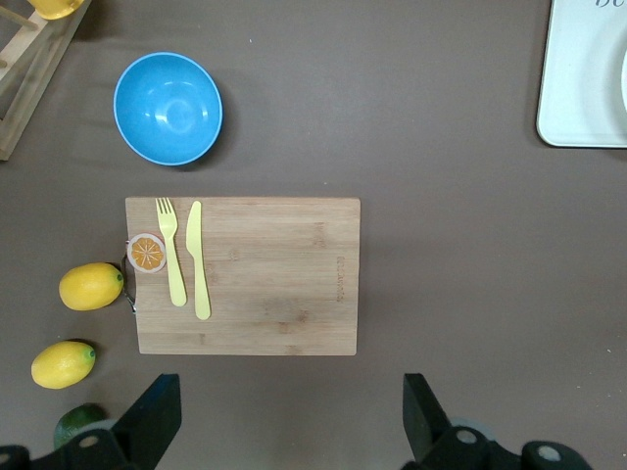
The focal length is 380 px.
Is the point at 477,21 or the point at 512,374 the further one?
the point at 512,374

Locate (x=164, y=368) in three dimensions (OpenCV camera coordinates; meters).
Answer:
(-0.237, 0.201, 0.587)

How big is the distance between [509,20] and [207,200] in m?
0.473

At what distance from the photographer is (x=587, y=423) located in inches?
23.80

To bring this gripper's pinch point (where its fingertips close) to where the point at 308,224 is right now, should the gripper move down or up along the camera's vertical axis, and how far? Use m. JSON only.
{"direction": "up", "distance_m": 0.083}

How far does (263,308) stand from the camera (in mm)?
559

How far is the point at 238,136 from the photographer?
0.524 meters

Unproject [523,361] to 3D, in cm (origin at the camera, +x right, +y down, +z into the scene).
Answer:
(32.2, 19.1, 58.6)

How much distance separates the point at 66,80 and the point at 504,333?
725 millimetres

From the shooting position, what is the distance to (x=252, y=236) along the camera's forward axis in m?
0.538

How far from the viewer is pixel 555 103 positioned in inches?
20.31

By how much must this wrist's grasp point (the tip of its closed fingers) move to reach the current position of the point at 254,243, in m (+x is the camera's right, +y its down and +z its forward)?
(-0.078, -0.056, 0.376)

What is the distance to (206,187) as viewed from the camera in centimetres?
53.7

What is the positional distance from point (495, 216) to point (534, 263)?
9.5 cm

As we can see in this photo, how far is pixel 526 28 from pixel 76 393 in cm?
84.7

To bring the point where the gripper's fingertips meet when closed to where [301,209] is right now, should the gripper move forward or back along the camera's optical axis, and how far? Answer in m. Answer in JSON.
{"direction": "forward", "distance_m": 0.368}

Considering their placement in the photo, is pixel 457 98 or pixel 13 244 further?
pixel 13 244

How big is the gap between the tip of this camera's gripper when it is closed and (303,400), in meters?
0.474

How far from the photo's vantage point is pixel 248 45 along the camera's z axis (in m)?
0.502

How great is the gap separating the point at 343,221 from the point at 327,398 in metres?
0.282

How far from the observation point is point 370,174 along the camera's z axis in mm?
534

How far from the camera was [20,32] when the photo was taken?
1.476 ft

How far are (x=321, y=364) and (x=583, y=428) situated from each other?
436mm

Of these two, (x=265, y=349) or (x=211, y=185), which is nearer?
(x=211, y=185)

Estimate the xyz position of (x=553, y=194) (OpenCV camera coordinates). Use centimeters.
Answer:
(33.9, -6.4, 54.0)
